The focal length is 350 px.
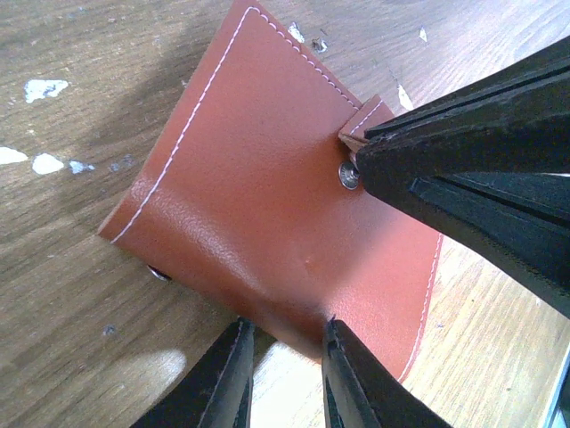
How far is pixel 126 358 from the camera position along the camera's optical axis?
0.081 meters

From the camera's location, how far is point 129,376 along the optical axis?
8.1 centimetres

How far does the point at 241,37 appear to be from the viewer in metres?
0.086

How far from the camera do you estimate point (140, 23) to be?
85mm

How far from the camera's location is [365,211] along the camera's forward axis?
109 millimetres

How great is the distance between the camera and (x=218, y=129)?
0.081 meters

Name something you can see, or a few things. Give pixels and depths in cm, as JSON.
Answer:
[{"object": "reddish-brown card holder", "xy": [268, 178], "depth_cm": 8.8}, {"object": "metal snap", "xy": [349, 176], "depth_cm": 10.6}]

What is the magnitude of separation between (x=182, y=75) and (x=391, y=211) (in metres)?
0.077

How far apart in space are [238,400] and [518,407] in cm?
20.0

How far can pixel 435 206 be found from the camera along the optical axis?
0.278ft

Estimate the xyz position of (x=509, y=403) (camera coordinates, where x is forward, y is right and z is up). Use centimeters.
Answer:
(19.3, 12.6, -10.4)

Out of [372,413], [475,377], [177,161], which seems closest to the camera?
[372,413]

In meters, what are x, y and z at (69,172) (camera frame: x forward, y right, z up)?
(0.076, -0.047, 0.010)

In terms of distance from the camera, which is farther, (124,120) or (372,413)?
(124,120)

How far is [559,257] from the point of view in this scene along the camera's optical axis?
7.5cm

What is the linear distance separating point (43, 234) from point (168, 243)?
26mm

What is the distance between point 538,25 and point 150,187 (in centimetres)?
29.1

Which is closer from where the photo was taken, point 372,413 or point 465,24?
point 372,413
